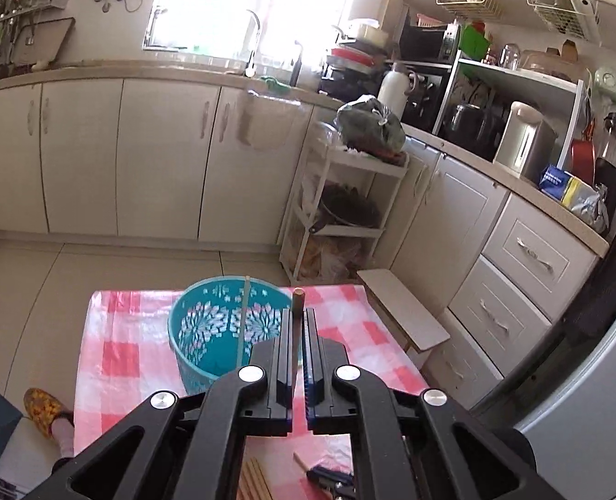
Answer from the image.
In this photo, of the point at (x=159, y=97) and the point at (x=283, y=197), the more distant one is the point at (x=283, y=197).
In this photo, of the point at (x=299, y=479) and the point at (x=450, y=355), the more distant one is the point at (x=450, y=355).
In this photo, of the point at (x=355, y=393) and the point at (x=358, y=23), the more distant one is the point at (x=358, y=23).
The depth at the point at (x=411, y=354) is 77.0 cm.
